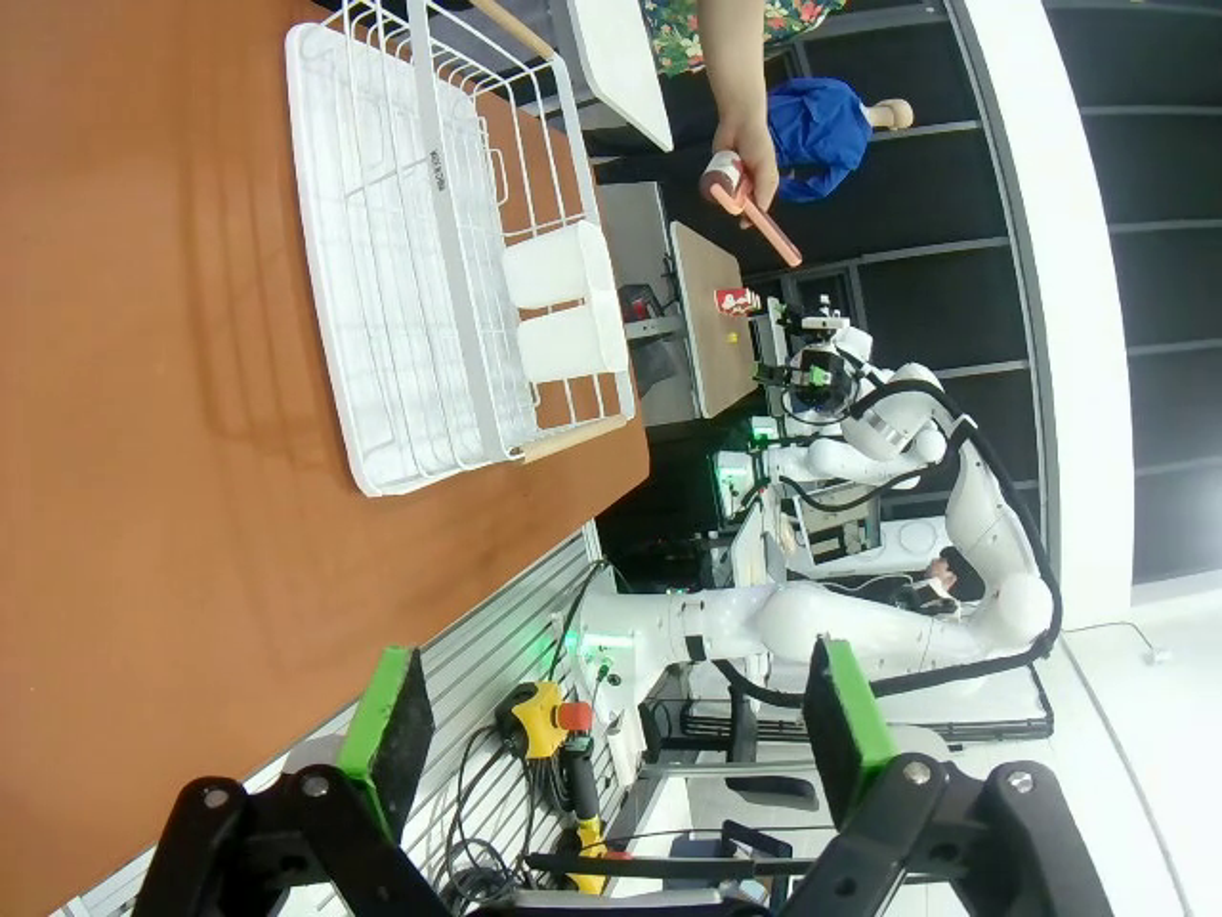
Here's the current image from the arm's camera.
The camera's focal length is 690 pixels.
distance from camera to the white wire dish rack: 0.483 m.
